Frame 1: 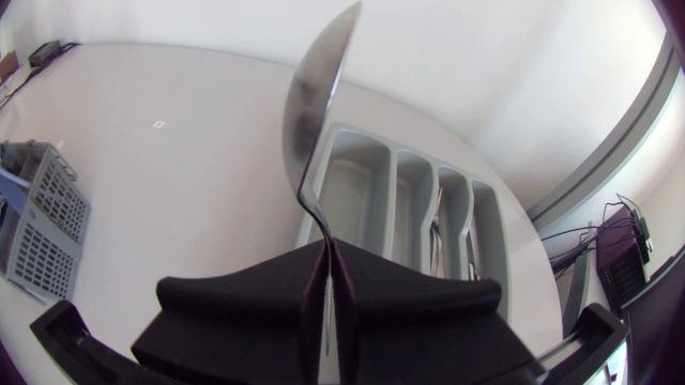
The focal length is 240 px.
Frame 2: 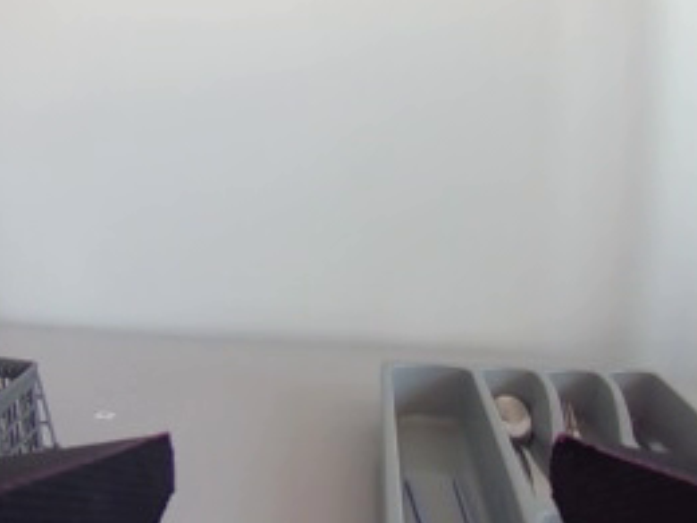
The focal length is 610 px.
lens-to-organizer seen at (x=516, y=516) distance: 34.6 cm.
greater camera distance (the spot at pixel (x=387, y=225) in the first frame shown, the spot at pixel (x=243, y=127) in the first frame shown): The spot at pixel (x=243, y=127) in the first frame shown.
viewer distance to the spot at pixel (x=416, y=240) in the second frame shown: 79.5 cm.
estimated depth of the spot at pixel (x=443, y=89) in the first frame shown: 48.6 cm.
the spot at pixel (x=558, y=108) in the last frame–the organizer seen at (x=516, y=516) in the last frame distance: 57.6 cm.
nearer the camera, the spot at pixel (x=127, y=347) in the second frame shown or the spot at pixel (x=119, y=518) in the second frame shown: The spot at pixel (x=119, y=518) in the second frame shown.
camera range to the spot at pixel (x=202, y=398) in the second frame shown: 60.4 cm.
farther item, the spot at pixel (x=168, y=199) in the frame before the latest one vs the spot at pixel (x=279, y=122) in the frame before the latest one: The spot at pixel (x=279, y=122) in the frame before the latest one.
